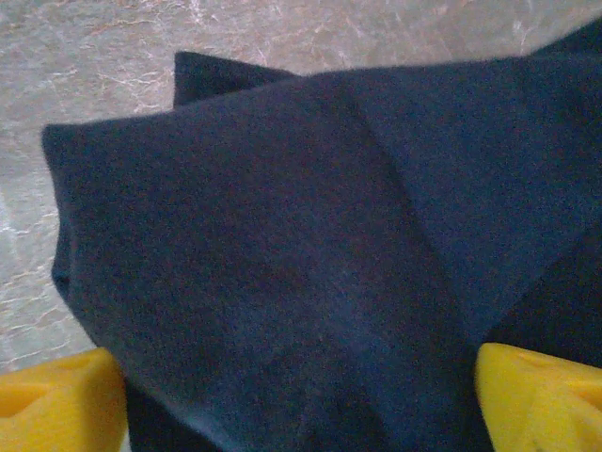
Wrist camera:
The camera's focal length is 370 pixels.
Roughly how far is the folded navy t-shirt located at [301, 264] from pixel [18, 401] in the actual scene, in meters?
0.066 m
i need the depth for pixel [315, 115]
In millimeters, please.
113 mm
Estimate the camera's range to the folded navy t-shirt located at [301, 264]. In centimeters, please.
10.0 cm
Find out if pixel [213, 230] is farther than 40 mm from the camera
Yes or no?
Yes
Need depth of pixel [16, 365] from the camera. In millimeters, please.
125 mm
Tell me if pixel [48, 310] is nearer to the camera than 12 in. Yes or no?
Yes
